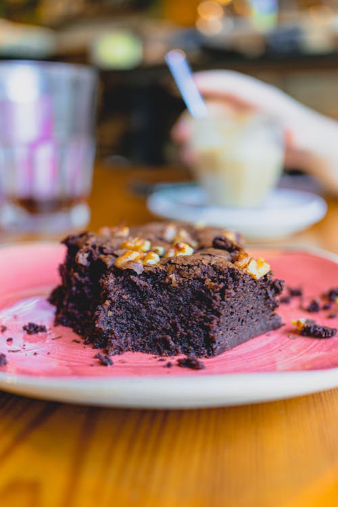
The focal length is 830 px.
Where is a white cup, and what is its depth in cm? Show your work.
Pixel: (236, 157)
Endpoints: (232, 113), (242, 207)
Span in pixels = √((242 - 232)² + (207 - 113)²) = 95 px
Actual span ≈ 7.1 cm
Depth = focal length × actual span / span in pixels = 830 × 7.1 / 95 = 62.0 cm
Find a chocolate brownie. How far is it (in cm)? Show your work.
Pixel: (165, 289)
Endpoints: (61, 283), (276, 295)
Span in pixels = √((276 - 61)² + (295 - 283)²) = 215 px
Actual span ≈ 10.1 cm
Depth = focal length × actual span / span in pixels = 830 × 10.1 / 215 = 39.0 cm
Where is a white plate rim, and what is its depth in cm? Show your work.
Pixel: (238, 214)
Endpoints: (147, 205), (325, 213)
Span in pixels = √((325 - 147)² + (213 - 205)²) = 178 px
Actual span ≈ 12.2 cm
Depth = focal length × actual span / span in pixels = 830 × 12.2 / 178 = 56.9 cm
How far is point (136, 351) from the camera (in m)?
0.38
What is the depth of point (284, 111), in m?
0.69
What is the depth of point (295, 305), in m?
0.42
